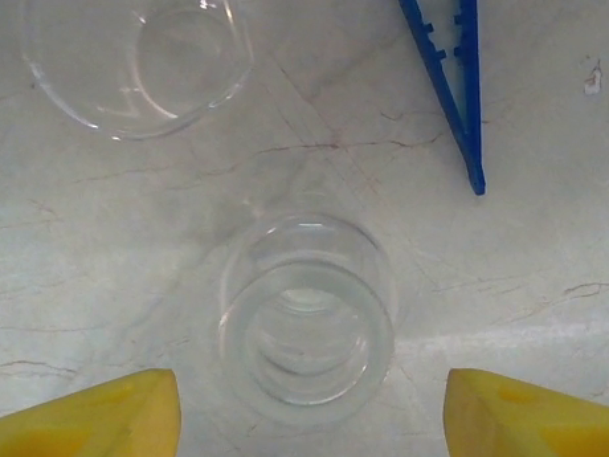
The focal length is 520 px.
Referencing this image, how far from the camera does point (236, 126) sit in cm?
17.2

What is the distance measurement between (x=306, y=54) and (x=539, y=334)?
12.6 centimetres

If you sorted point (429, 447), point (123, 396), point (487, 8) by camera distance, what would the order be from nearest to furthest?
point (123, 396)
point (487, 8)
point (429, 447)

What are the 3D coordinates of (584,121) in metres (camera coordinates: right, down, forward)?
(0.094, -0.036, 0.170)

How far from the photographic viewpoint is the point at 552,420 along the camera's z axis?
0.071m

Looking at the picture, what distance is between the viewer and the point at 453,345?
0.604 feet

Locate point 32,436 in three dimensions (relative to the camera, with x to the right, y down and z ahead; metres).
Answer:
(-0.037, 0.028, 0.071)

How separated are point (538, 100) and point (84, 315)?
0.172 m

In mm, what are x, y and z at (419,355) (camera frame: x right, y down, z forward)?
(40, 44, 185)

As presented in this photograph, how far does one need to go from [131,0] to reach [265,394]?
141mm

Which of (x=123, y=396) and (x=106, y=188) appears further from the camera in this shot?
(x=106, y=188)

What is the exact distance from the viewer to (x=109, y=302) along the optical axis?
0.183m

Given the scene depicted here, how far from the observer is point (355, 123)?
17.1cm

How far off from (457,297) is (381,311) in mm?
27

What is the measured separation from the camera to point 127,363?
0.187 m

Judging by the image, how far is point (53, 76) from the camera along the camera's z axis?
170 millimetres

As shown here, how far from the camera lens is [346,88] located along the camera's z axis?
0.555ft

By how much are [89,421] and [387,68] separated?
136mm

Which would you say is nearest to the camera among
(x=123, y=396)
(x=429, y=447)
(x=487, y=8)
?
(x=123, y=396)

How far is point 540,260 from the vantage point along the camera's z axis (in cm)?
17.9

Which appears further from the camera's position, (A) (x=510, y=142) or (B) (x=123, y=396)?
(A) (x=510, y=142)

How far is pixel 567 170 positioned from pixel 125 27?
15.5 cm

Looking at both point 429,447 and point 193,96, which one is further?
point 429,447
